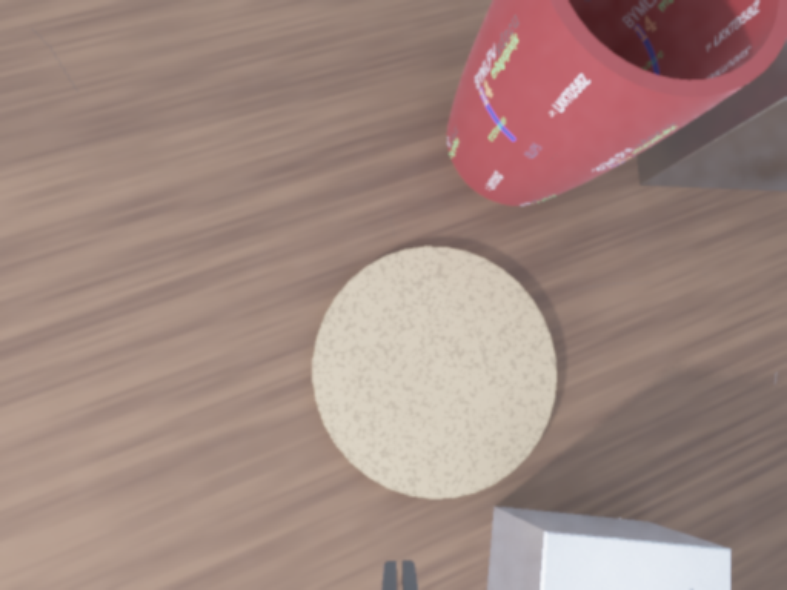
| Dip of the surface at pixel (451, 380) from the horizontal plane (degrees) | 0 |
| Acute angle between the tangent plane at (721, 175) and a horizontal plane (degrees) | 90 |
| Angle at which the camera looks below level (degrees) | 76 |
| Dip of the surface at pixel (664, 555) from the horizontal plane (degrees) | 0 |
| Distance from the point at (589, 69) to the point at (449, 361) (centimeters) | 11.2 |
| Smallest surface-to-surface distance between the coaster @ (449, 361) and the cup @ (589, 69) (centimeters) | 2.4 |
